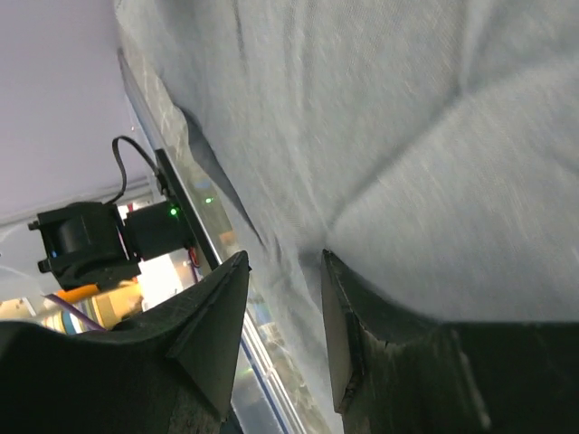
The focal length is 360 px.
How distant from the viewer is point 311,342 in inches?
7.50

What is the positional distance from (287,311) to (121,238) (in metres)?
0.267

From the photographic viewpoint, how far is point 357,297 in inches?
3.69

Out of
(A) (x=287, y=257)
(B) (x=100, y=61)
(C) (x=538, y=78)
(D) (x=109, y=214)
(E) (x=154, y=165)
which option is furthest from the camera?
(B) (x=100, y=61)

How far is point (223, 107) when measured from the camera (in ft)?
0.640

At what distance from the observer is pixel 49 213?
36.3 cm

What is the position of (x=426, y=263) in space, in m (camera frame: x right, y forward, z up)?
(0.035, 0.096, -0.013)

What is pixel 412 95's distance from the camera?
0.271ft

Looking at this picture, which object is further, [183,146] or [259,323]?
[183,146]

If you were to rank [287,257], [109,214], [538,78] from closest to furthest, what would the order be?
[538,78], [287,257], [109,214]

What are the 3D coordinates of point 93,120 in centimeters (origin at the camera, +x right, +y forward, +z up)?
(-34.6, 60.1, 16.1)

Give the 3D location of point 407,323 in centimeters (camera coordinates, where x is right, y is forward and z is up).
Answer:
(2.4, 7.6, -2.3)

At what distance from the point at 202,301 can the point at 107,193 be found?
2.393 ft

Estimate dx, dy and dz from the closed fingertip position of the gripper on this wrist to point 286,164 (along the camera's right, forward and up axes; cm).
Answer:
(0.1, 0.5, 4.1)

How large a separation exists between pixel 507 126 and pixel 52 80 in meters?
0.628

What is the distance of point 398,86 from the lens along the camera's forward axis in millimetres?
86

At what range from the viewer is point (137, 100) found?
0.508m

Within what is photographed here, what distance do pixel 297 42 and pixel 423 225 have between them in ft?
0.236

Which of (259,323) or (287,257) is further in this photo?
(259,323)

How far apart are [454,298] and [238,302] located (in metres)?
0.069

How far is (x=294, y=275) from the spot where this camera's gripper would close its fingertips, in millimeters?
38

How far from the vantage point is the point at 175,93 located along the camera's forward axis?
0.261 metres

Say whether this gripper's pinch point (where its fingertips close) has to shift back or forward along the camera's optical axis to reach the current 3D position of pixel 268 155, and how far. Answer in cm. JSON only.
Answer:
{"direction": "forward", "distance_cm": 1.9}

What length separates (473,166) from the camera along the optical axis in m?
0.074

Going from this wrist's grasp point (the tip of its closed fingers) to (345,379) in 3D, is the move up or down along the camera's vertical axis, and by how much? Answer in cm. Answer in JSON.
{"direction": "down", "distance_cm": 1.8}

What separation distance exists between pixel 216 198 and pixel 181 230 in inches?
5.53

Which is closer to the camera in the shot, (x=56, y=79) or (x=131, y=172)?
(x=56, y=79)
